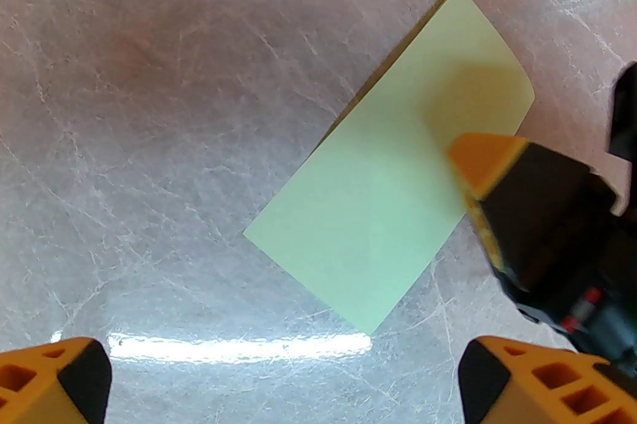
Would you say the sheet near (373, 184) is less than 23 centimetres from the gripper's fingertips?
yes
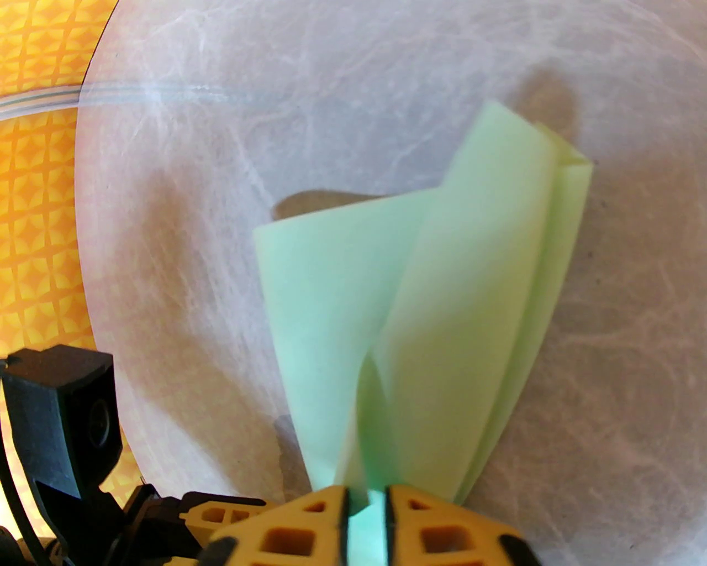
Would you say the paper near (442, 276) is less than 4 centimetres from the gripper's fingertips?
no
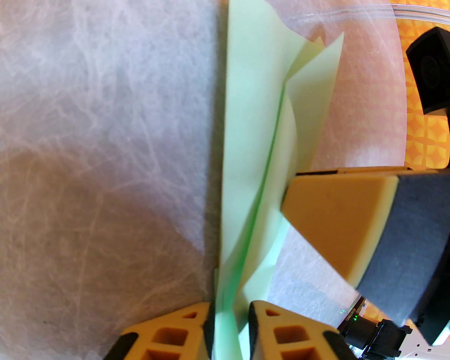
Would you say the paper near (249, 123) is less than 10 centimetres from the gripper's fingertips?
yes
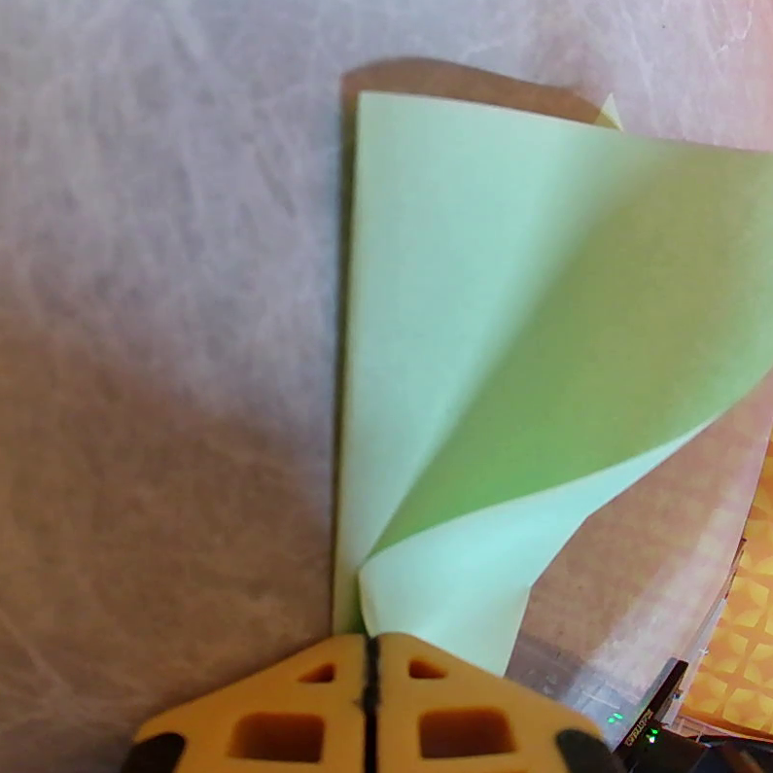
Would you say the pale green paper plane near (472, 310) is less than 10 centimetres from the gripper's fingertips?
yes
